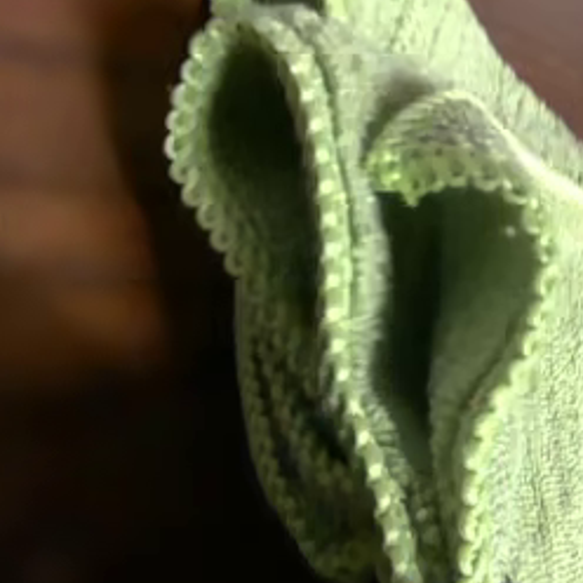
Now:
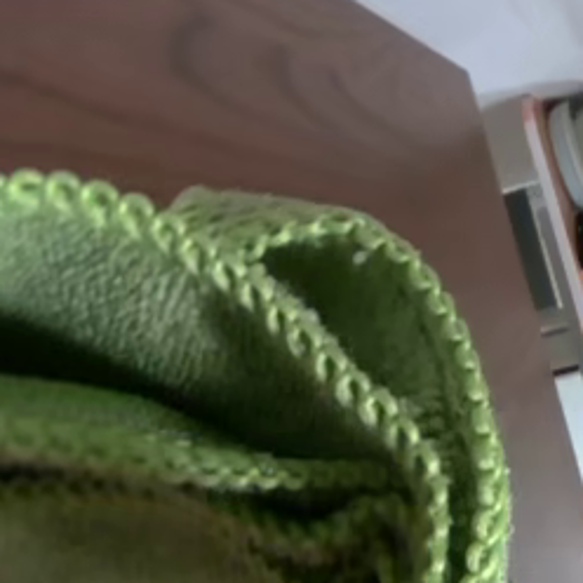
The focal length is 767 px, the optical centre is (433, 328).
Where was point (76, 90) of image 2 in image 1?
out of view
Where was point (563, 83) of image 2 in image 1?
out of view
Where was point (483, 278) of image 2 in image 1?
out of view
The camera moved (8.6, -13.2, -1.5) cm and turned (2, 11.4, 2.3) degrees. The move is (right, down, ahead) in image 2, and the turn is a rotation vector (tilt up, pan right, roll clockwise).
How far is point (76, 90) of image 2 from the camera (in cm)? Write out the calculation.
In image 1: out of view, so can't triangulate
Depth by eye ≈ 27.2 cm
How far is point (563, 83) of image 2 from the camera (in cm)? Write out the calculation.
In image 1: out of view, so can't triangulate
Depth by eye ≈ 116.6 cm
